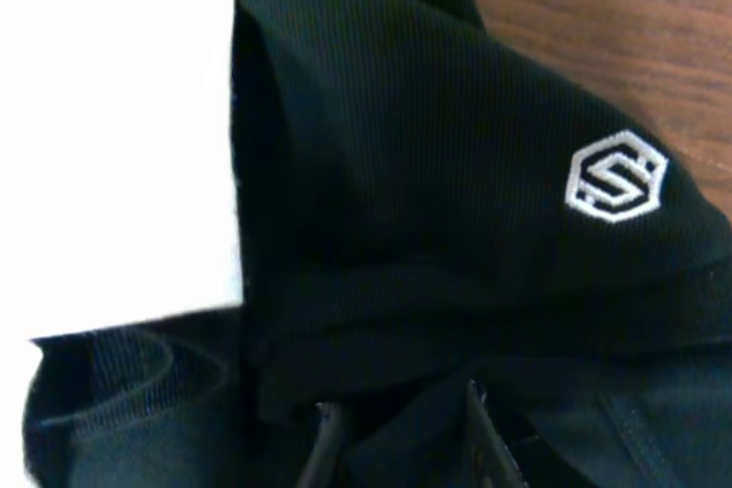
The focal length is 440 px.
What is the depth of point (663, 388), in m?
0.093
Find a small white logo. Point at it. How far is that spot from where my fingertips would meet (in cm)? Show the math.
Where the fingertips would meet: pixel (404, 400), depth: about 9.5 cm
Small white logo: pixel (617, 167), depth: about 8.4 cm
Ahead = object depth - fingertip depth = 8.4 - 9.5 = -1.1 cm
Right of the fingertips: about 4.1 cm
Down from the fingertips: about -4.8 cm
Distance = sqrt(ahead^2 + right^2 + down^2) = sqrt((-1.1)^2 + 4.1^2 + (-4.8)^2) = 6.4 cm
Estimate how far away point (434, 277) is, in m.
0.089
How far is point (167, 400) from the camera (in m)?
0.077
